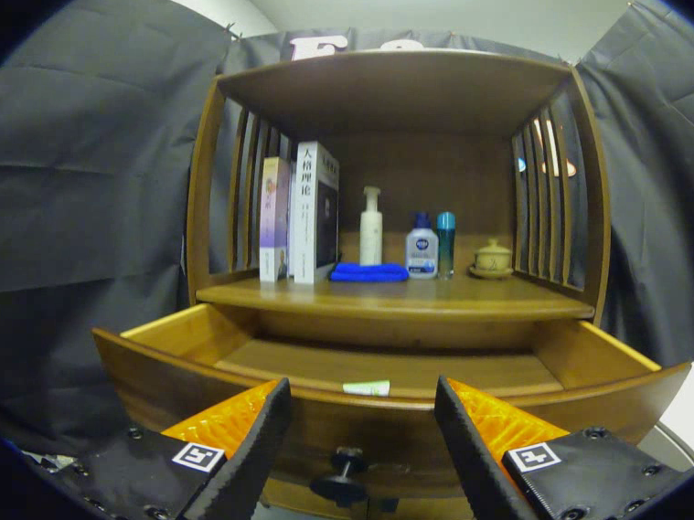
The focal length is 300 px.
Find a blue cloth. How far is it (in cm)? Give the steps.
Position in the image: (348, 272)
Edges: (332, 271), (408, 274)
Apparent span = sqrt((408 - 332)^2 + (274 - 271)^2) = 76 px
True span: about 13.1 cm
Distance from the camera = focal length * true span / apparent span = 300 * 13.1 / 76 = 51.7 cm
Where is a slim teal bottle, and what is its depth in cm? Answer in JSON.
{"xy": [446, 219], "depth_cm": 54.9}
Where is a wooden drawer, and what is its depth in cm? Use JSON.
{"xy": [206, 352], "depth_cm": 35.1}
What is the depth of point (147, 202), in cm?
74.7
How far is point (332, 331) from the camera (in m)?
0.470
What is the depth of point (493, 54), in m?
0.291
